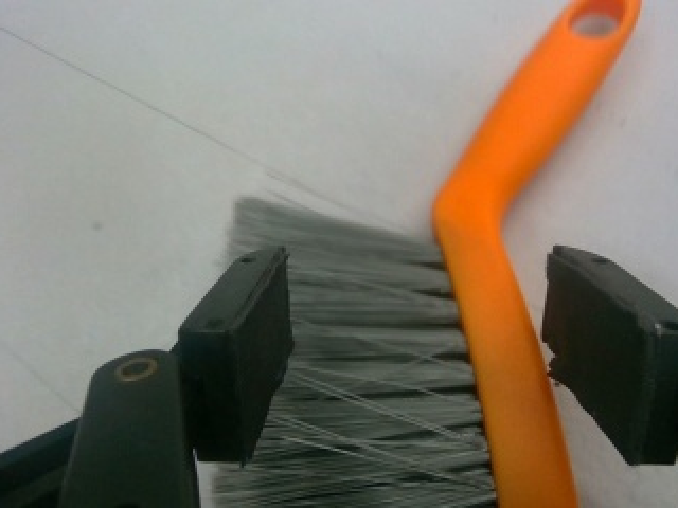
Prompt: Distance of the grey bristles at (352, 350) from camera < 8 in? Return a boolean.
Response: True

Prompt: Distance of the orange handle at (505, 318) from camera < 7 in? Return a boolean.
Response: True

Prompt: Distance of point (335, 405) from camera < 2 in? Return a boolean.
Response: False

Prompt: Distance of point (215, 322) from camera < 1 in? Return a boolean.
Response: False

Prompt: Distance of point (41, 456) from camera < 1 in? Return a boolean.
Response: False

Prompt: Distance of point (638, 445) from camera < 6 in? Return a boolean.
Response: True

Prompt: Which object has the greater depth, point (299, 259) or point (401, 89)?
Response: Point (401, 89)

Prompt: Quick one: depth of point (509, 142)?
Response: Approximately 5.2 in

